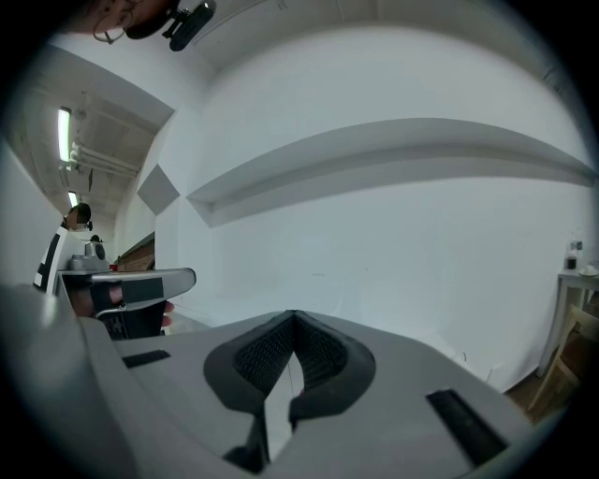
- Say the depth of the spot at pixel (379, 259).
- It's roughly 0.443 meters from the lens.
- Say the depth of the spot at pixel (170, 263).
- It's roughly 0.569 meters from the lens.
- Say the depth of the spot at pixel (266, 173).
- It's roughly 0.566 meters from the lens.
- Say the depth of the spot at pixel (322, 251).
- It's roughly 0.513 meters from the lens.
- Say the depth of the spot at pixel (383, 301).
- It's roughly 0.423 meters from the lens.
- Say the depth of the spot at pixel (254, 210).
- It's roughly 0.632 meters from the lens.
